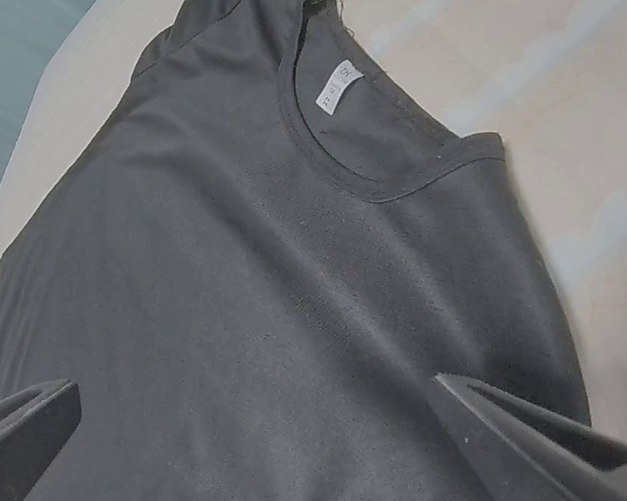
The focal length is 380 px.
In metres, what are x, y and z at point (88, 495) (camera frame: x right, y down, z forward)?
(-0.147, 0.177, 0.219)

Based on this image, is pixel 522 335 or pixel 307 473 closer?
pixel 522 335

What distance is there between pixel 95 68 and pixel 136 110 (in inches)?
14.32

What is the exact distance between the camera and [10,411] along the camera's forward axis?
6.4 centimetres

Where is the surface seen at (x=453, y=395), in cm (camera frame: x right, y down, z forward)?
(3.4, 3.5, 9.1)

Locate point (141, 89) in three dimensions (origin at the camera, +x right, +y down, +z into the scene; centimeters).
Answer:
(-18.1, -17.0, 36.0)

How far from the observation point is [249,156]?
0.232 meters

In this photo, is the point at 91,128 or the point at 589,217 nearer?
the point at 589,217

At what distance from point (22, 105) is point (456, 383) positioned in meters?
2.271

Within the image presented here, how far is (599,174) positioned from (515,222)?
1.50 inches

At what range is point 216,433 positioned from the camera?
0.178 meters

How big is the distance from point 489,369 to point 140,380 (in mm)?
200

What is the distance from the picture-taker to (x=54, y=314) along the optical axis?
1.093ft

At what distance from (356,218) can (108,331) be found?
0.688 ft

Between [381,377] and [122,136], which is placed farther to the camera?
[122,136]

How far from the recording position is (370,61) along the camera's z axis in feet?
0.663

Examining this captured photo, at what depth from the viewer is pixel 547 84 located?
14.7cm

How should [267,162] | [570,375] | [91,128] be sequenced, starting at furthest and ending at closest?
[91,128]
[267,162]
[570,375]

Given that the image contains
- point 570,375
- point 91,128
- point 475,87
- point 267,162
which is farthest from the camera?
point 91,128

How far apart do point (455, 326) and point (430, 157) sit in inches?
2.86

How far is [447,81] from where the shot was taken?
6.90 inches

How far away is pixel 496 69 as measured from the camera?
16.2 centimetres

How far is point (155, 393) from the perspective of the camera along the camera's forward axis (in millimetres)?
214
